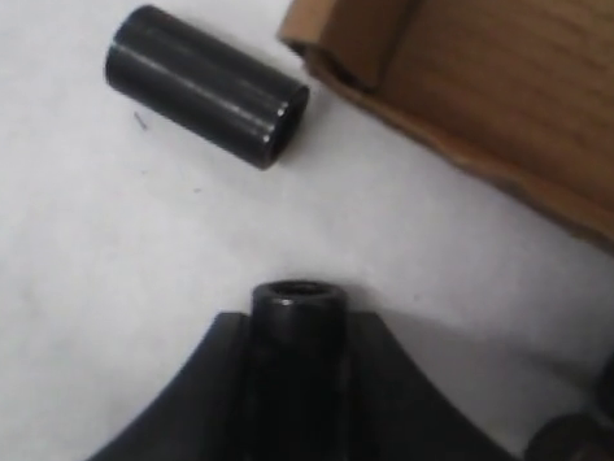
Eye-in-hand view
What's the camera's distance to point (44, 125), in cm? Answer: 13.2 centimeters
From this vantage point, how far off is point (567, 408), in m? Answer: 0.121 meters
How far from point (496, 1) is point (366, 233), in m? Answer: 0.048 meters
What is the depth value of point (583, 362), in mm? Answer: 120 millimeters
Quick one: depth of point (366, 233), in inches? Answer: 4.9 inches
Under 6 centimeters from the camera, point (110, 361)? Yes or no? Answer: No
